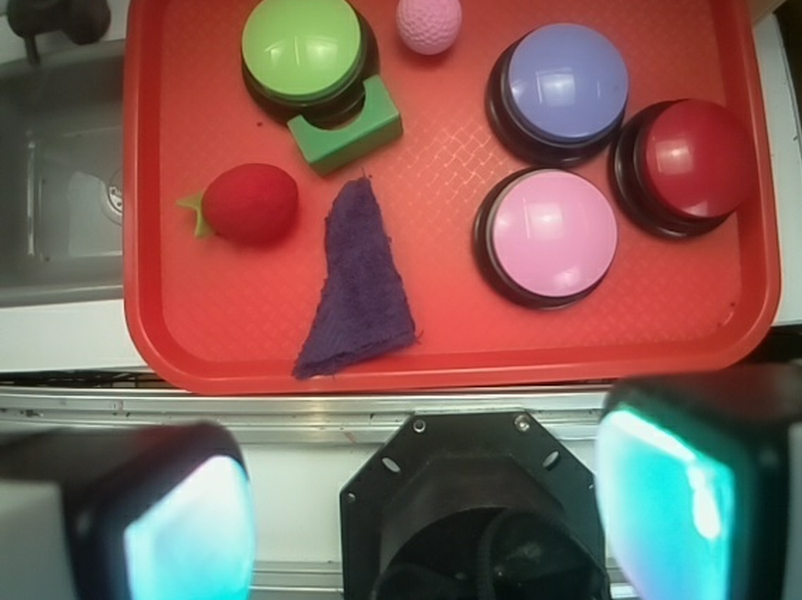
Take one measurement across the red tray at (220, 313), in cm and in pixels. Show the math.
True size ≈ 41.7 cm
Edge pixels: (126, 167), (768, 167)
Size in the image = 768 - 126 = 642 px
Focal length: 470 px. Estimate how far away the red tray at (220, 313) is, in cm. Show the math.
Depth = focal length × true size / size in the image = 470 × 41.7 / 642 = 30.5 cm
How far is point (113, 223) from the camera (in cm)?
30.2
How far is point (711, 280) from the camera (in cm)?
30.1
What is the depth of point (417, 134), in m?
0.30
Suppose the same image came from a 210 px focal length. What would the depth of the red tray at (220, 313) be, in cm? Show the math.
Depth = focal length × true size / size in the image = 210 × 41.7 / 642 = 13.6 cm
